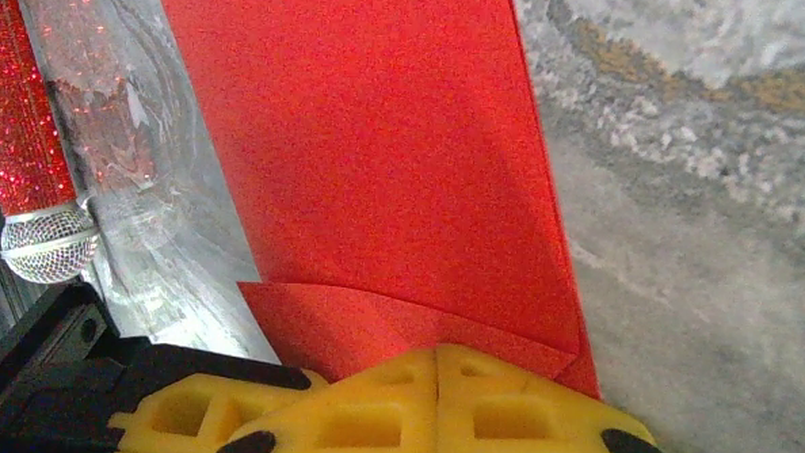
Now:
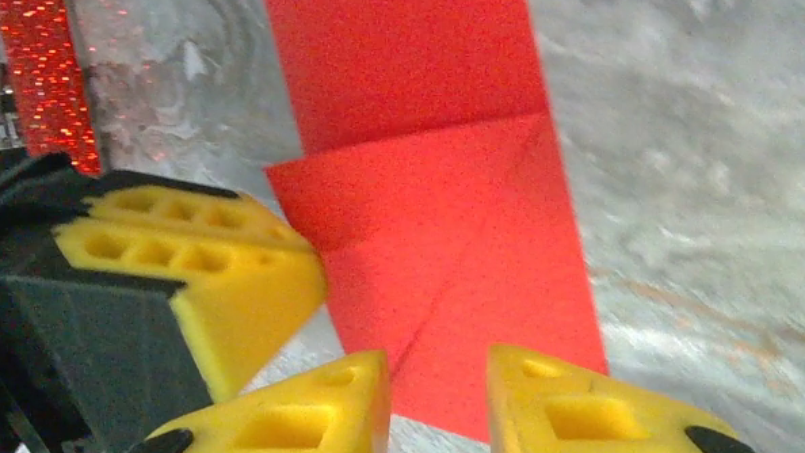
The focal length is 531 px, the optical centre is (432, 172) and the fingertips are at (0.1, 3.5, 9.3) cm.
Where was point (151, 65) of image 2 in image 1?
[101, 98]
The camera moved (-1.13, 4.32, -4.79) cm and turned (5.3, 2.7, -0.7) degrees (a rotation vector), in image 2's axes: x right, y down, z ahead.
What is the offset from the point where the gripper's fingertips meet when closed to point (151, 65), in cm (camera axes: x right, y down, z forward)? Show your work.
In image 1: (101, 98)
Lens distortion: small
Without the rotation = (101, 98) rotated by (-5.3, -2.7, 0.7) degrees = (69, 142)
Parallax in x = 69 - 151 = -82 px
Pixels from centre = 69 - 432 = -363 px
Depth = (focal length * move right - pixels from centre * move ahead) / parallax = (531 * (-1.13) - (-363) * (-4.79)) / (-82) = (-600.03 - 1738.77) / (-82) = -2338.8 / (-82) = 28.5 cm
Right of the camera: about -15.3 cm
Down from the camera: about -5.8 cm
Offset = (right, down, depth) - fingertips = (-15.3, -5.8, 28.5) - (0.1, 3.5, 9.3) = (-15.4, -9.3, 19.2) cm
Between the fingers? no
